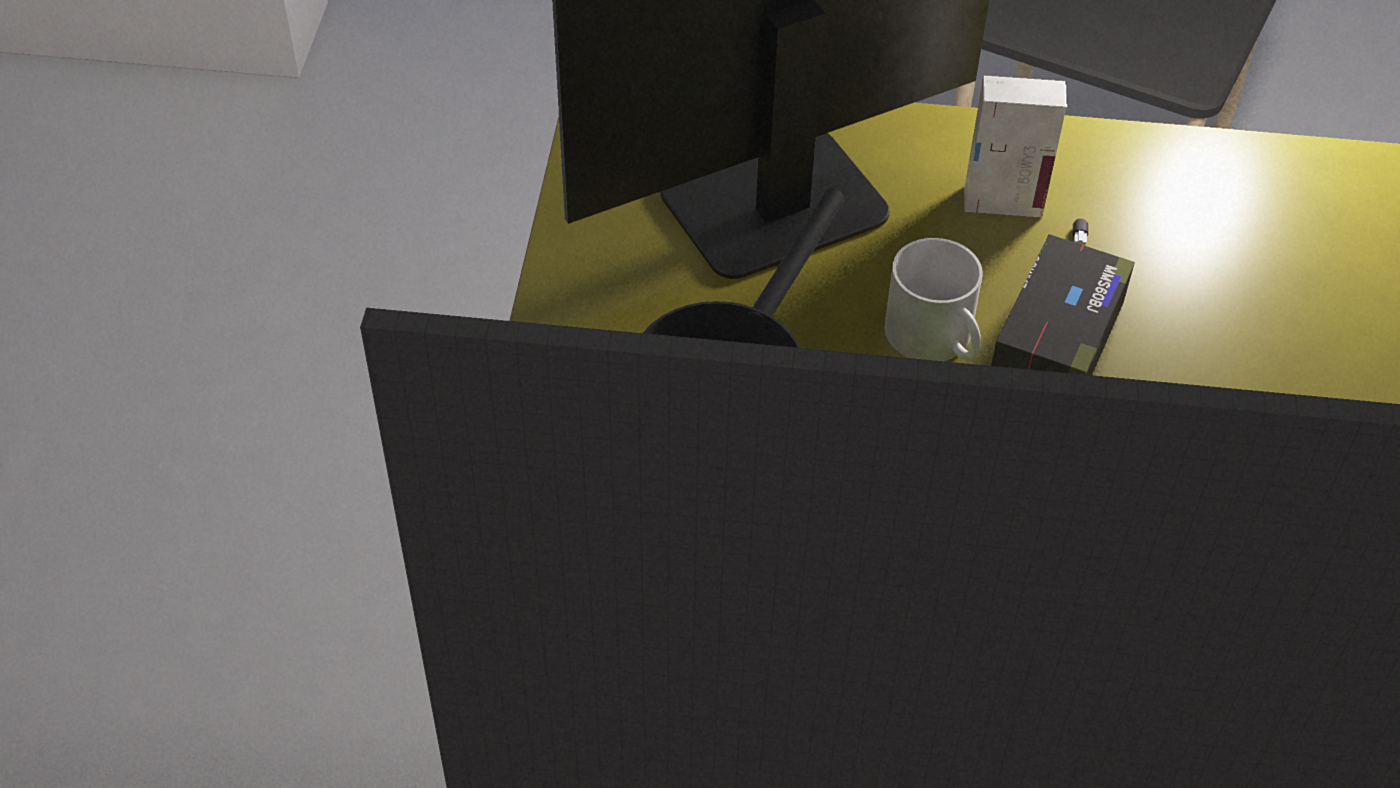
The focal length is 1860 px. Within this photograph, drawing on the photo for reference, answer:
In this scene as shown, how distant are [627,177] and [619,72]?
143 mm

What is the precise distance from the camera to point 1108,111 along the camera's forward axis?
3.56m

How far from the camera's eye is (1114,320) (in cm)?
195.1

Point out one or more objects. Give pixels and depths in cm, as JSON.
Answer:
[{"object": "plug", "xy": [1080, 231], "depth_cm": 204.2}, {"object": "mug", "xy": [928, 318], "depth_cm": 188.2}]

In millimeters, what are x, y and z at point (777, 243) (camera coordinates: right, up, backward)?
(85, 164, -2026)

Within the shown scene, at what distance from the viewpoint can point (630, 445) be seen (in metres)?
1.44

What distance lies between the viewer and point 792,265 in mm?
1873

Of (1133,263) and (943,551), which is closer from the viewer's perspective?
(943,551)

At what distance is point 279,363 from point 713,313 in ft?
4.77

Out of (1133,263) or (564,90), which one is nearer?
(564,90)

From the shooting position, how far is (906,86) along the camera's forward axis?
203.8 cm

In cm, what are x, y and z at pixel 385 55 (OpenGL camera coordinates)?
(-61.7, 66.4, -363.9)

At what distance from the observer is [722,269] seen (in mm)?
2000

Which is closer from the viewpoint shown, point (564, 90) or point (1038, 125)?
point (564, 90)

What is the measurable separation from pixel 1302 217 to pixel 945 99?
155.9 centimetres

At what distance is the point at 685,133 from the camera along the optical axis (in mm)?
1922

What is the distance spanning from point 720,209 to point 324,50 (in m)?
1.82

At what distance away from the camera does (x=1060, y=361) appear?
6.069 feet
